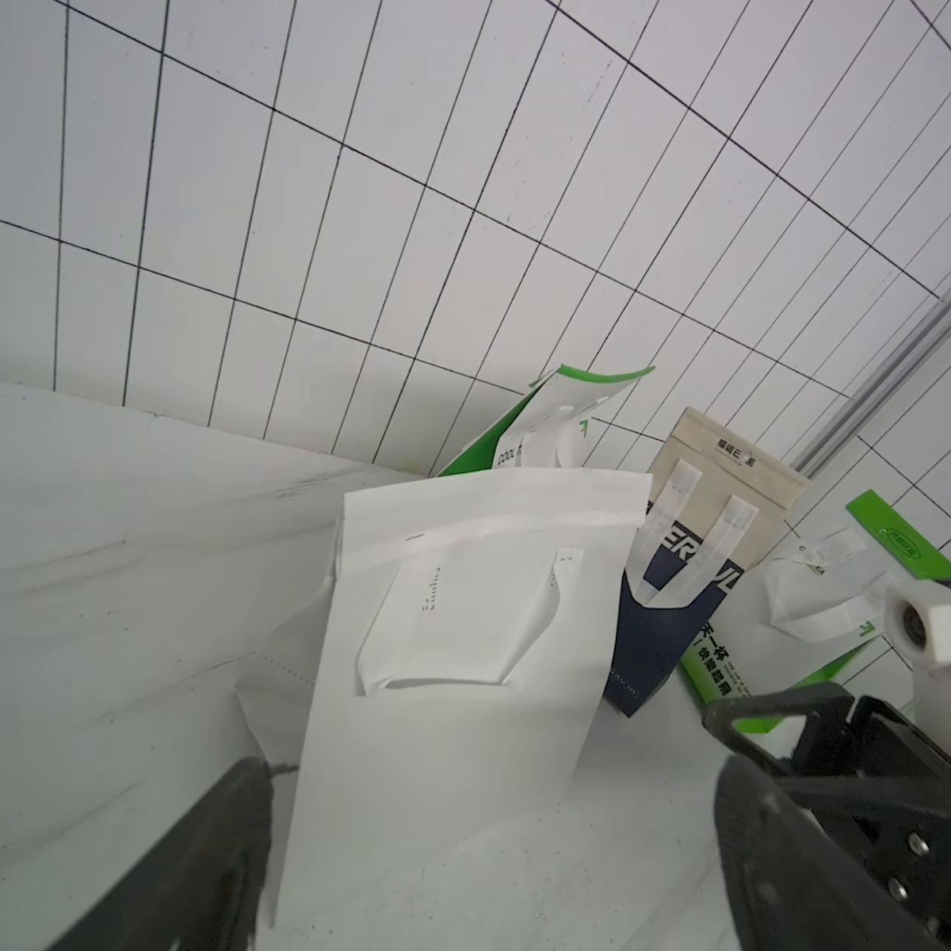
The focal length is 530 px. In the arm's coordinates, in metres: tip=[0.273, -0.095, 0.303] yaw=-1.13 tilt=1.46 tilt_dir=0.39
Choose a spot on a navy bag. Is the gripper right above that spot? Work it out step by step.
Navy bag: pixel (662, 634)
Where the gripper would land: below the picture
Offset right in the picture ≈ 0.285 m
Offset up in the picture ≈ 0.285 m
Picture right, in the arm's axes = (cos(yaw), sin(yaw)) = (cos(-1.13), sin(-1.13)) = (0.427, -0.904)
Picture up, in the arm's axes = (-sin(yaw), cos(yaw)) = (0.904, 0.427)
Move = offset right × picture right + offset up × picture up = 0.285 × (0.427, -0.904) + 0.285 × (0.904, 0.427) = (0.379, -0.136) m
Target = tip + move = (0.273, -0.095) + (0.379, -0.136) = (0.652, -0.231) m
Length of the move = √(0.379² + (-0.136)²) = 0.403 m
Lined up (within 0.02 m)? 0.403 ≥ 0.02, so no
